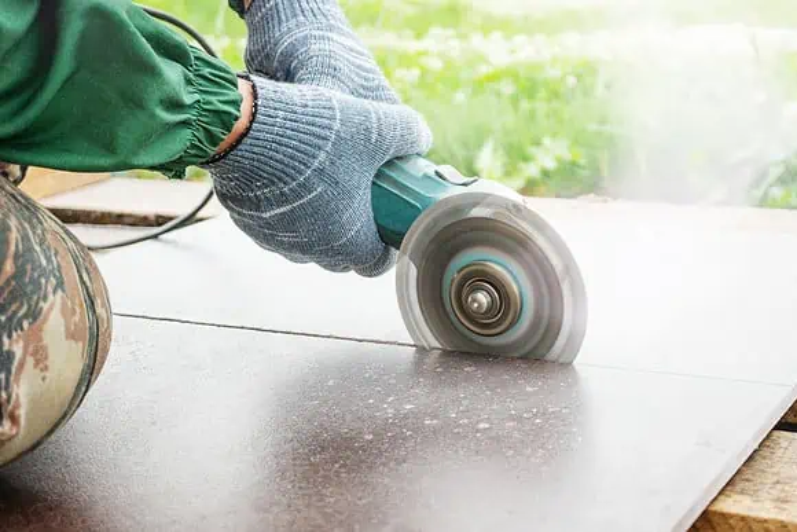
A straight line from the blade center nut near column 485, row 298 to the point at column 726, row 323 would be 0.2 metres long.
The estimated depth of the point at column 238, row 374 from the camera is 1.2 metres.
The camera sees the point at column 726, row 323 at a depth of 1.3 metres.
The picture puts the blade center nut near column 485, row 298 at a depth of 1.2 metres.
